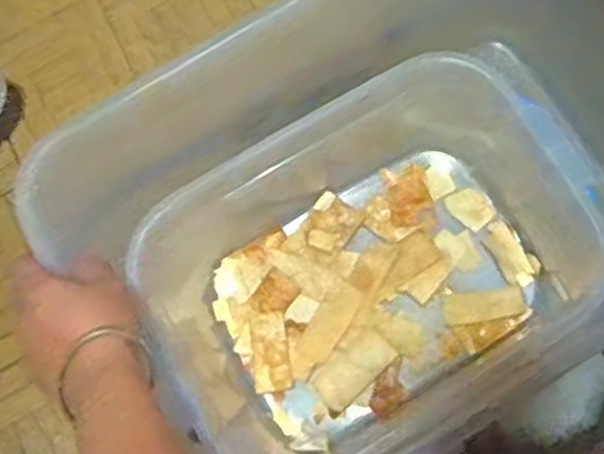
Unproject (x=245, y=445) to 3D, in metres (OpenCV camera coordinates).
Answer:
(-0.047, 0.192, 0.719)

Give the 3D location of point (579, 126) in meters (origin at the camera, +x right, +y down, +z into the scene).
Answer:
(0.289, -0.105, 0.775)

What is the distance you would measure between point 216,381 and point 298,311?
10.1 cm

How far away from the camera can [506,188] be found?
2.462 ft

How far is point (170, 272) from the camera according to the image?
0.741 m

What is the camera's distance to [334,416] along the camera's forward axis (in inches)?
28.75

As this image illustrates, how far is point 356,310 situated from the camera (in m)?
0.735

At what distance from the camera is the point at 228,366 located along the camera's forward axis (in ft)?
2.503

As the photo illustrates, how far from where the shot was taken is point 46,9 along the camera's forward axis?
1.197 m

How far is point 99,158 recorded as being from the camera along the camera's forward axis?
2.027ft

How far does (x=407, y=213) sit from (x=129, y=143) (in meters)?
0.282

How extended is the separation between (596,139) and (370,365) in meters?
0.322

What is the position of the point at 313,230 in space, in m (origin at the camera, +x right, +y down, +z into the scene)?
(0.013, 0.001, 0.753)

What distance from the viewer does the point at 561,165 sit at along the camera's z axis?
1.859 ft

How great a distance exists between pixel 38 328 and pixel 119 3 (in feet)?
2.689

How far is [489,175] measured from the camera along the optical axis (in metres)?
0.757
